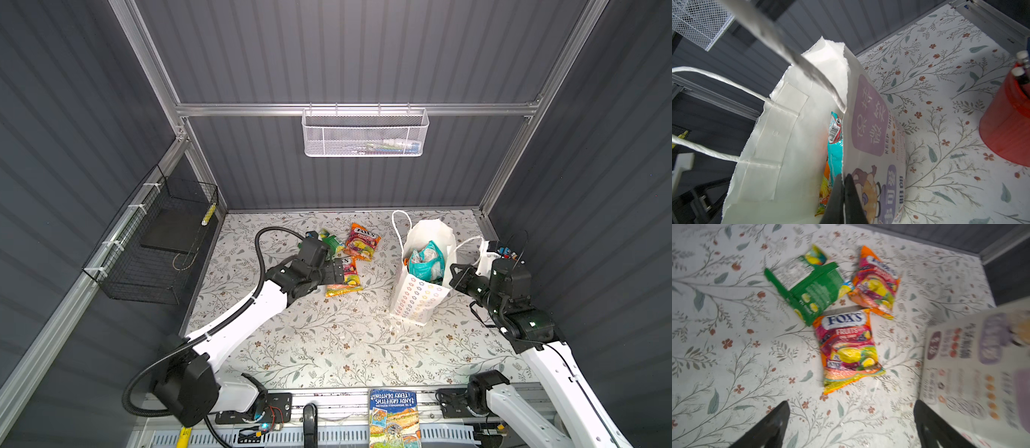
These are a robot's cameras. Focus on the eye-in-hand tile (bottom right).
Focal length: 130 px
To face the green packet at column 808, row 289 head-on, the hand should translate 0.09 m to the left and 0.05 m up.
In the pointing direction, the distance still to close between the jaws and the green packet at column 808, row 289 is 0.21 m.
